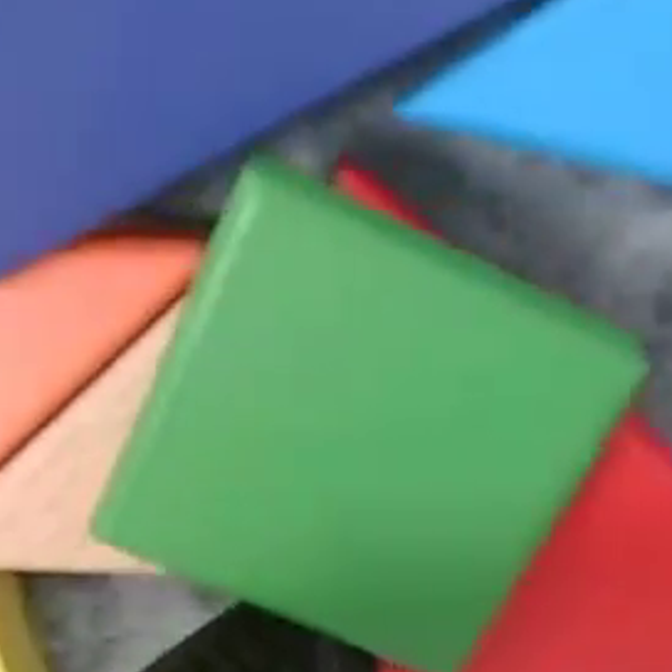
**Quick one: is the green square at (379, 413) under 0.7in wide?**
nope

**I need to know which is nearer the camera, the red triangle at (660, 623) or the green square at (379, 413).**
Of the red triangle at (660, 623) and the green square at (379, 413), nearest the camera position is the green square.

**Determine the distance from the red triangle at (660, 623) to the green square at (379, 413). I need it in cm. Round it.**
The distance from the red triangle at (660, 623) to the green square at (379, 413) is 4cm.

